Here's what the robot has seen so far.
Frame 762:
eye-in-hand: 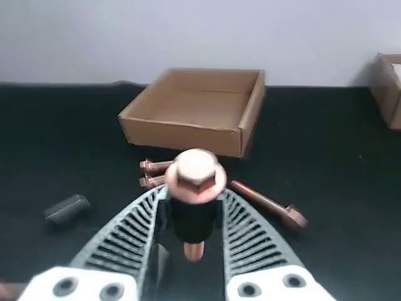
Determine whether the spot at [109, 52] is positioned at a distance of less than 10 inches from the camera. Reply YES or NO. NO.
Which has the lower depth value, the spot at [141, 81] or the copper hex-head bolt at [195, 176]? Closer: the copper hex-head bolt at [195, 176]
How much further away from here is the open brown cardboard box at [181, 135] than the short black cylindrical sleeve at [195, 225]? The open brown cardboard box at [181, 135] is farther by 9.3 inches.
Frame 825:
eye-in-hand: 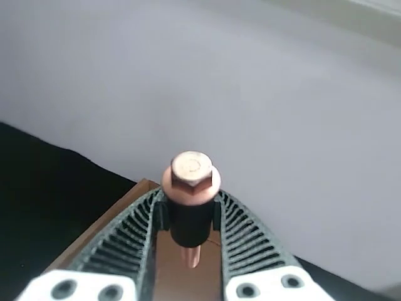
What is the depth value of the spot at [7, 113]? About 15.0 inches from the camera.
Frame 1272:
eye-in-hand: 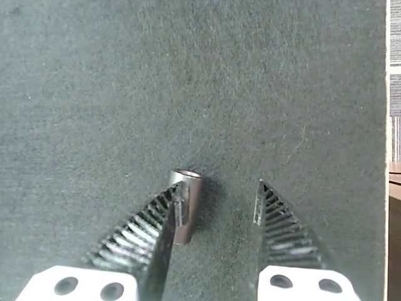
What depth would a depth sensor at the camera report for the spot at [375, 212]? The spot at [375, 212] sits about 5.3 inches away.
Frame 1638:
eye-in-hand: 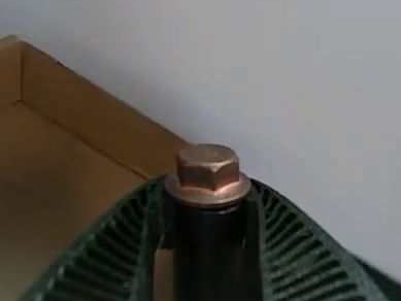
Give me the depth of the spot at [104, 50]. Its depth is about 11.0 inches.
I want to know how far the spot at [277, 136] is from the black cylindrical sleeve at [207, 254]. Estimated: 6.2 inches.
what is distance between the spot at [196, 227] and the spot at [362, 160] roughly 6.7 inches
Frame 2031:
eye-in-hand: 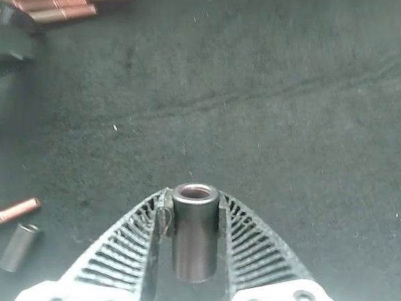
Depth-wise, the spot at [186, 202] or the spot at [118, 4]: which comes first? The closer one is the spot at [186, 202].
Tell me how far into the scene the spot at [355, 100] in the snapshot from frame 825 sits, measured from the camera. The spot at [355, 100] in the snapshot from frame 825 sits about 9.2 inches away.
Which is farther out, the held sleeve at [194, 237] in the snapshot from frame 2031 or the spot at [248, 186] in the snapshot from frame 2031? The spot at [248, 186] in the snapshot from frame 2031, it's more distant.
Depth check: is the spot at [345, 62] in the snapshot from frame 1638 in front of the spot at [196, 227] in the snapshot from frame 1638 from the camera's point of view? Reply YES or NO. NO.
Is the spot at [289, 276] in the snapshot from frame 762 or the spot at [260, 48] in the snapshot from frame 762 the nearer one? The spot at [289, 276] in the snapshot from frame 762 is in front.
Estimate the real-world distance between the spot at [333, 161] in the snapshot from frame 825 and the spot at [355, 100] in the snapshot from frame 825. It's about 2.4 inches.
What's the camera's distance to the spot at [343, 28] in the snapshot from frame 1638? 8.8 inches or so.
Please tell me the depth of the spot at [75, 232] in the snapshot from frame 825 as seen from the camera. Depth: 11.4 inches.
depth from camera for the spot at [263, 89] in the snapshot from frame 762 I'd estimate 19.3 inches.
